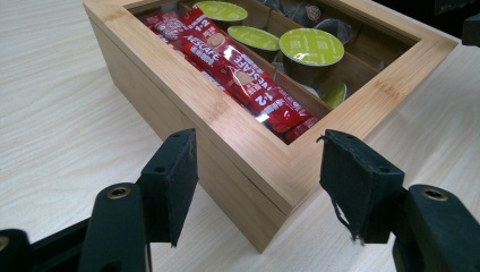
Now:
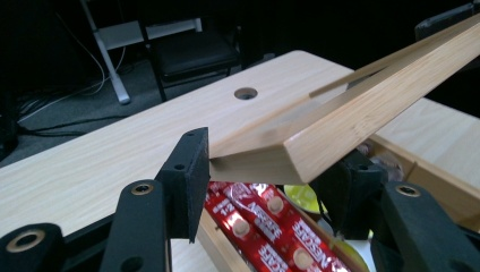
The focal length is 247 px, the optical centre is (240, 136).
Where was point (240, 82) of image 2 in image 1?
out of view
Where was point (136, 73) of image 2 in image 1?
out of view
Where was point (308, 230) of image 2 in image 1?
[250, 62]
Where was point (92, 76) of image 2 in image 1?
out of view
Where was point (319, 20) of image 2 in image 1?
out of view
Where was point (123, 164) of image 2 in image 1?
[36, 33]
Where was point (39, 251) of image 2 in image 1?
on the gripper
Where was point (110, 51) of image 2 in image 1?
out of view
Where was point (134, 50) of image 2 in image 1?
out of view
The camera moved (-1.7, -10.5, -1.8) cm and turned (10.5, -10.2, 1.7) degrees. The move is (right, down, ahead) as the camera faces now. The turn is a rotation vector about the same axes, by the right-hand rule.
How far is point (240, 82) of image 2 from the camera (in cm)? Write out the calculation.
In image 1: out of view, so can't triangulate
Depth by eye ≈ 56.0 cm
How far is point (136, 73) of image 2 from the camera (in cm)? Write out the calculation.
In image 1: out of view, so can't triangulate
Depth by eye ≈ 205.4 cm
